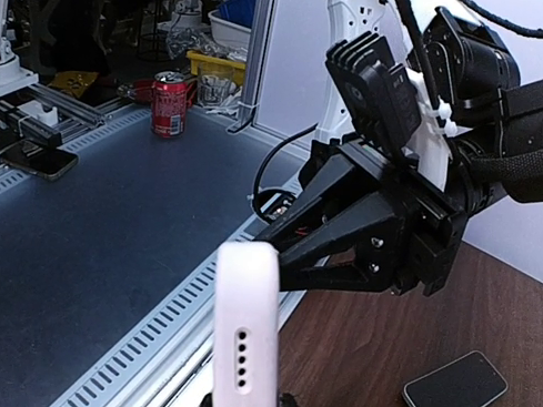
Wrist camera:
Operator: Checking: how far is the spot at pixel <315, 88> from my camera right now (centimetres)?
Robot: Approximately 68.5cm.
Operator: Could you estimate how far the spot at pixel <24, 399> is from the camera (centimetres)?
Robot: Approximately 27.4cm.
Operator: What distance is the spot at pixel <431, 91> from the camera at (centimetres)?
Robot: Approximately 15.4cm.
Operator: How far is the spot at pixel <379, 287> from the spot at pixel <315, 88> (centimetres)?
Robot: Approximately 54.7cm.
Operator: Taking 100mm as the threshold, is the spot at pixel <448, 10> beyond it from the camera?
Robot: Yes.
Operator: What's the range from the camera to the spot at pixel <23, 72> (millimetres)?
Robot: Approximately 729mm.
